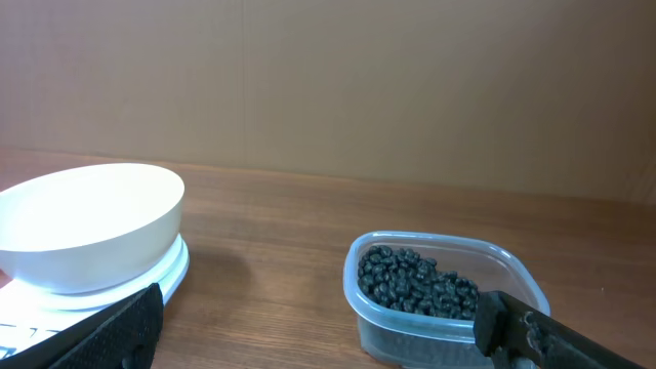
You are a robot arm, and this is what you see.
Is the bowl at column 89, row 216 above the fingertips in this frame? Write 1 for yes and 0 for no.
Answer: 1
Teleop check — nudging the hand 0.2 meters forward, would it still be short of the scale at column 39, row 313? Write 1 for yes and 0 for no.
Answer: 0
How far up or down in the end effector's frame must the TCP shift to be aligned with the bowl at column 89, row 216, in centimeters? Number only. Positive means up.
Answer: -11
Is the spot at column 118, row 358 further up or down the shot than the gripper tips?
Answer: down
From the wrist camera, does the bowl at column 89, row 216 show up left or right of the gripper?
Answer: left
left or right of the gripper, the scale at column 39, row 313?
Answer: left
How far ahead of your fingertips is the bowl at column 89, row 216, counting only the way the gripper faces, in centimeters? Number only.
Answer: 24
